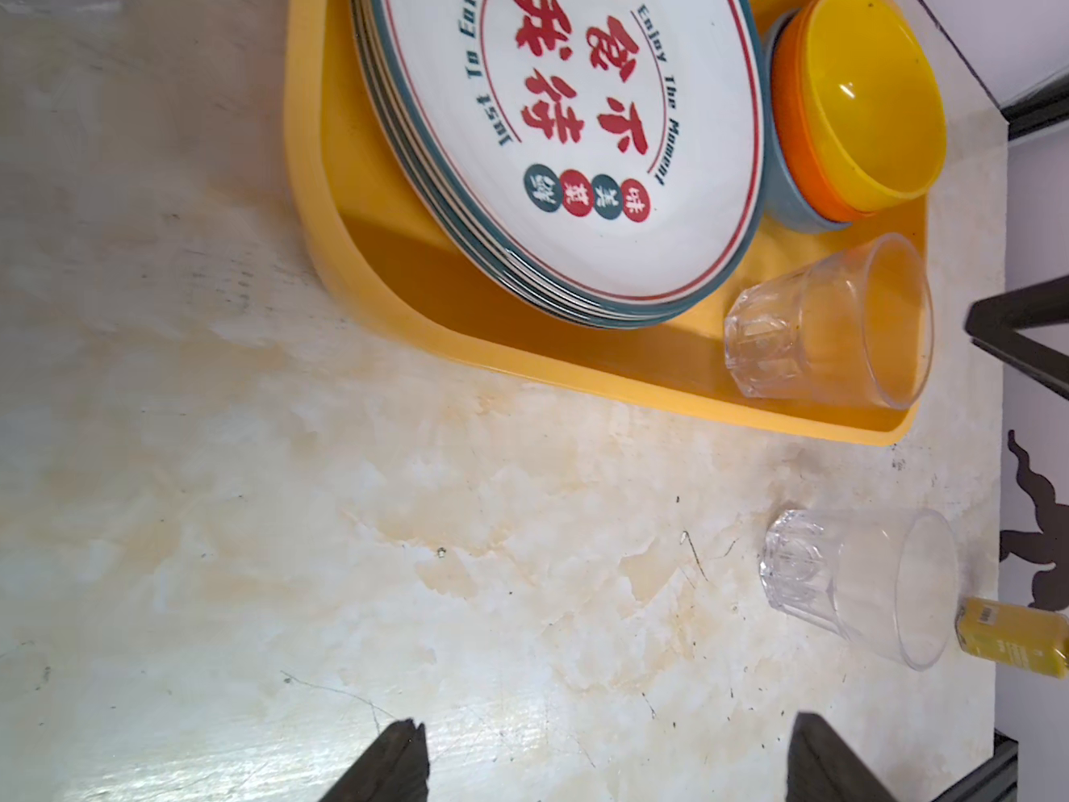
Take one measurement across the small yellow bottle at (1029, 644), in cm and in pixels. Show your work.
Actual span ≈ 5.2 cm
Edge pixels: (1024, 668), (1037, 610)
Span in the image = √((1037 − 1024)² + (668 − 610)²) = 59 px
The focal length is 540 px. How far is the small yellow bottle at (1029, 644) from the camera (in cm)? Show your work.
Depth = focal length × actual span / span in the image = 540 × 5.2 / 59 = 47.6 cm
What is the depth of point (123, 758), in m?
0.16
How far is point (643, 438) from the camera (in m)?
0.29
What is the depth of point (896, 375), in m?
0.31
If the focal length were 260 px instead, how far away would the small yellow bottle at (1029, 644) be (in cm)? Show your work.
Depth = focal length × actual span / span in the image = 260 × 5.2 / 59 = 22.9 cm
